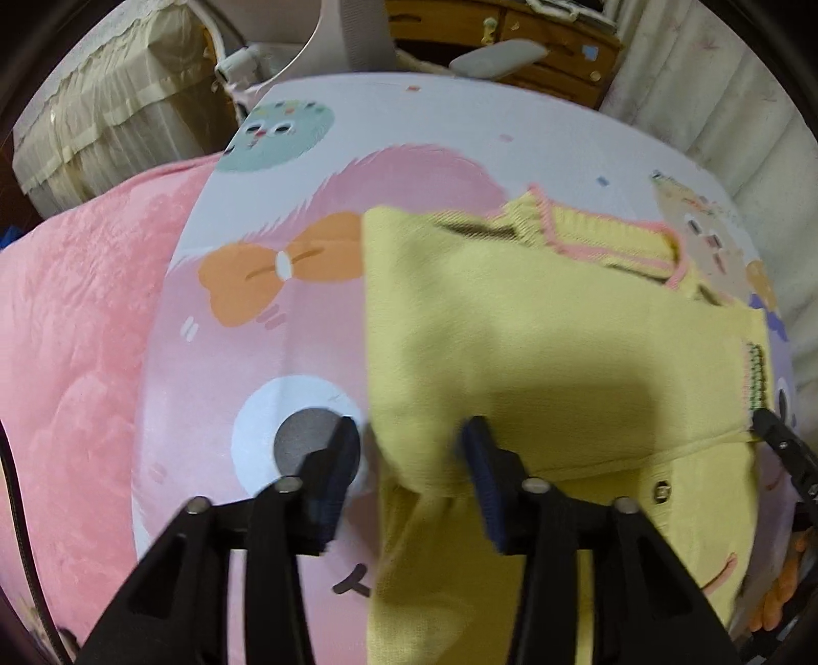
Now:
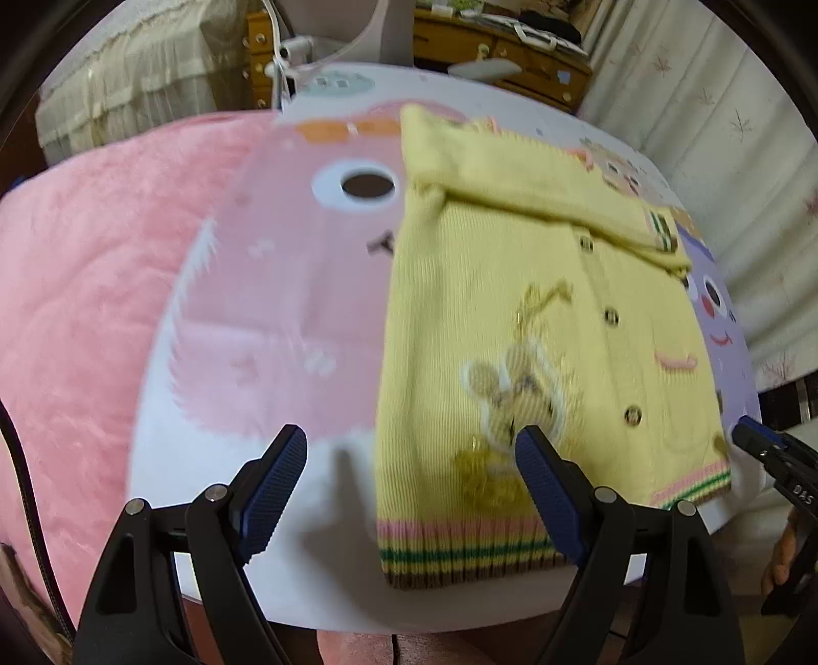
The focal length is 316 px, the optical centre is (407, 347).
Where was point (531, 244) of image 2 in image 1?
hidden
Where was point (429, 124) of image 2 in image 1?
[419, 267]
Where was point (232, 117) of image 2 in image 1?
[179, 170]
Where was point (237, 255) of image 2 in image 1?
hidden
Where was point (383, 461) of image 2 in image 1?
out of view
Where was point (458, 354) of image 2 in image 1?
out of view
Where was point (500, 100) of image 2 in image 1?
[534, 115]
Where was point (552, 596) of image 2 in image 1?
out of view
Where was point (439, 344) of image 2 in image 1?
out of view
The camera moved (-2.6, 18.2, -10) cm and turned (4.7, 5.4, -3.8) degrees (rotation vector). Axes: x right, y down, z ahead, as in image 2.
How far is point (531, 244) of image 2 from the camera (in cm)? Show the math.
In image 1: hidden, so can't triangulate
Estimated depth ≈ 21.4 cm
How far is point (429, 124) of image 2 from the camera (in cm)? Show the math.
In image 1: (419, 267)
Lens distortion: too large to triangulate
Estimated depth ≈ 23.9 cm
